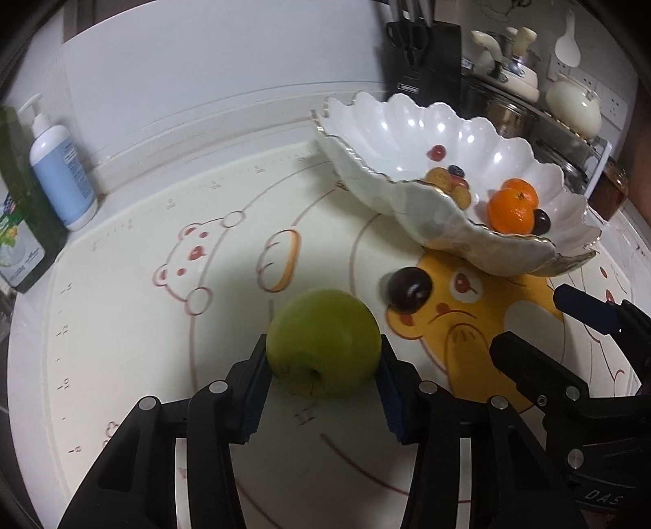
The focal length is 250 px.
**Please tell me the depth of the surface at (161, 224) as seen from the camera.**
The surface at (161, 224) sits about 0.190 m away.

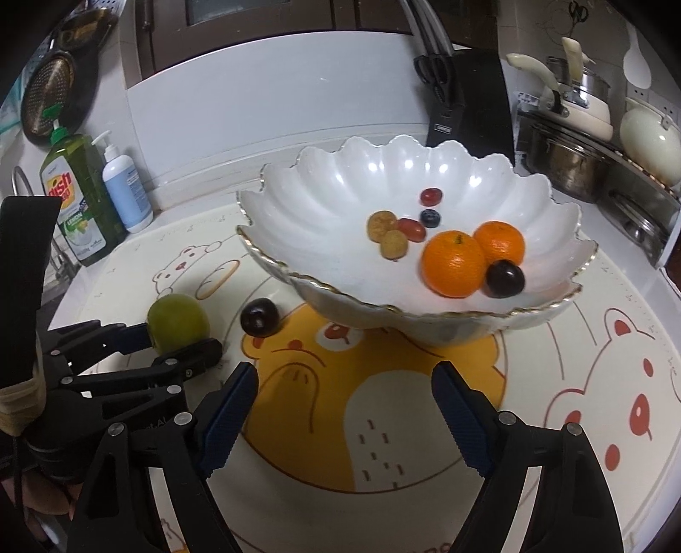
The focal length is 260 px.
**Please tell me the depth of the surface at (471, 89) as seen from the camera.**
The surface at (471, 89) sits about 0.268 m away.

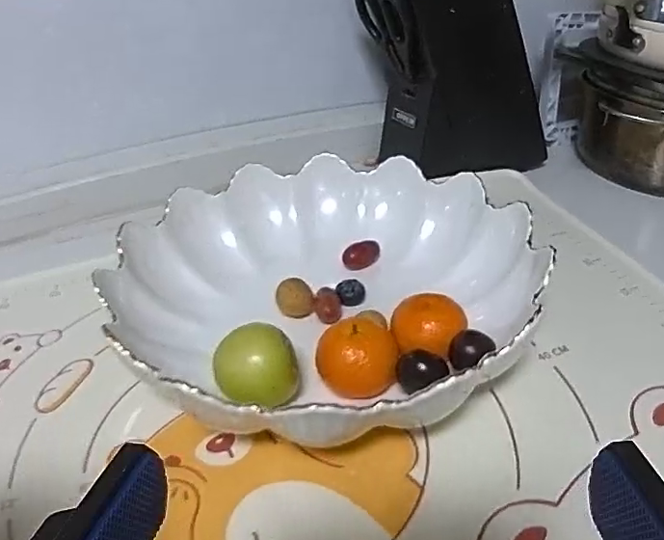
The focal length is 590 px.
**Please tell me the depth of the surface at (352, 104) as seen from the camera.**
The surface at (352, 104) sits about 0.644 m away.

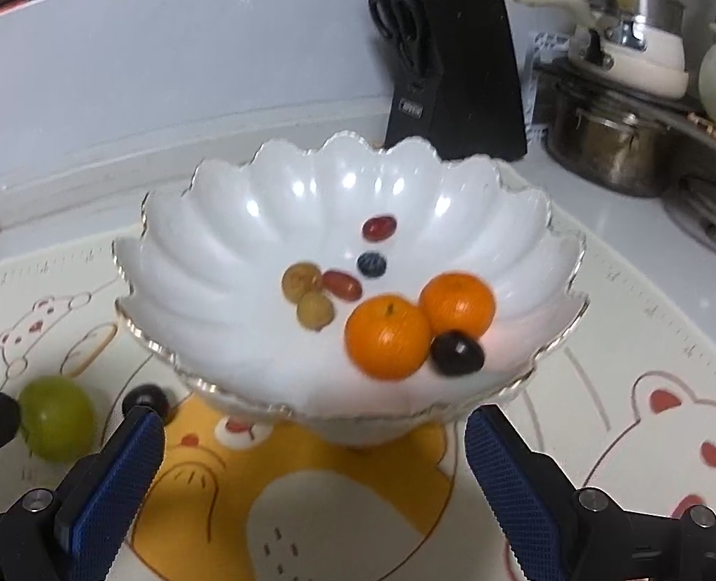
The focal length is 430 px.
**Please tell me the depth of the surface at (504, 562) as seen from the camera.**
The surface at (504, 562) sits about 0.164 m away.

